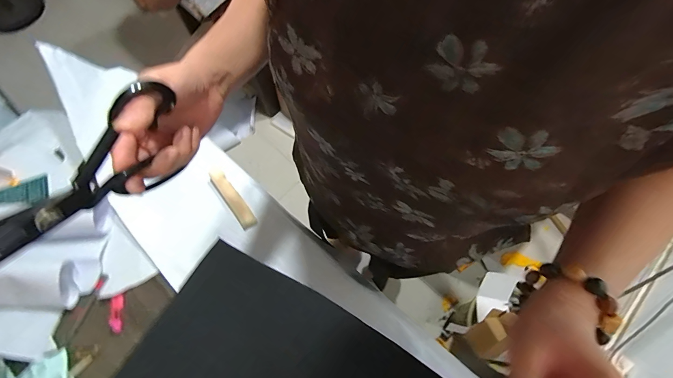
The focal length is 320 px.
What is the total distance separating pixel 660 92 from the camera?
15.3 centimetres

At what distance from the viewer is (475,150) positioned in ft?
0.663

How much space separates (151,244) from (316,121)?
56.1cm

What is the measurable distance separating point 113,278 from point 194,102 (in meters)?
0.528

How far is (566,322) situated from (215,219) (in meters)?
0.617

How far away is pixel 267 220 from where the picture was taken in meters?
0.689

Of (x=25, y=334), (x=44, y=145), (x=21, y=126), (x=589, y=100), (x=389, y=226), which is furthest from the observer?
(x=21, y=126)

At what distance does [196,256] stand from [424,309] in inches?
38.32

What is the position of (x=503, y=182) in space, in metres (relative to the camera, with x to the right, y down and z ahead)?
(0.108, -0.004, 0.205)

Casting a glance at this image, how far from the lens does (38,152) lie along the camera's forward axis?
2.436ft

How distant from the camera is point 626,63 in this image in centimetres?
14.9

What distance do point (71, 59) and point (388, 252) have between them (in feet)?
2.668

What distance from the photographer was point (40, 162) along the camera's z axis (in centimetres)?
73.4

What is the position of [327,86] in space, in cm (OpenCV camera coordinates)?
(-0.6, -7.5, 23.3)

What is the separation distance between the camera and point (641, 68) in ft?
0.484

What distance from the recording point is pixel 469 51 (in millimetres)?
169

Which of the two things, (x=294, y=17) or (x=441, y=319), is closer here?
(x=294, y=17)

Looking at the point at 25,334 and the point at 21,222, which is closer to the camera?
the point at 21,222

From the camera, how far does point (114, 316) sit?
1.986 feet

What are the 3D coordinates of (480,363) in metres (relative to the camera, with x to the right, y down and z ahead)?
(0.502, 0.608, 1.104)

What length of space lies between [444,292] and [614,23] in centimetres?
132.6

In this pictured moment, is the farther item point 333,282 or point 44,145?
point 44,145

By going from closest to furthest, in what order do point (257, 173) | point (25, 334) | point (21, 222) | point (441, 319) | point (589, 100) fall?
1. point (589, 100)
2. point (21, 222)
3. point (25, 334)
4. point (441, 319)
5. point (257, 173)
